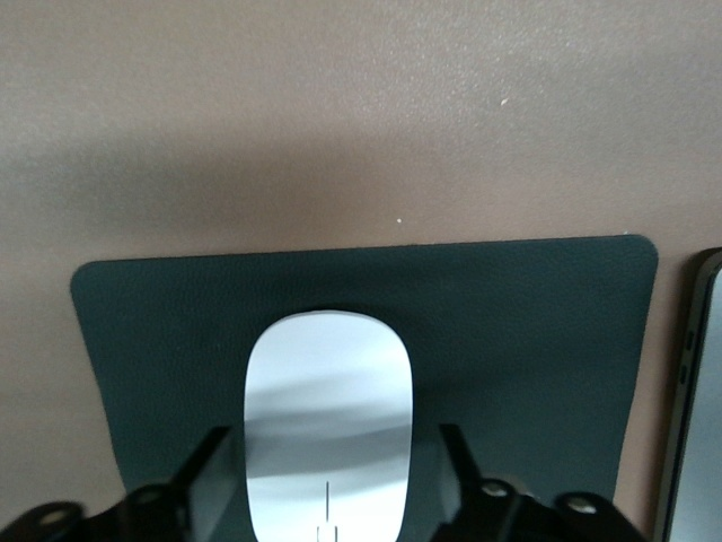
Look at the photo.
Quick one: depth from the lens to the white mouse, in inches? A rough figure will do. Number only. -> 6
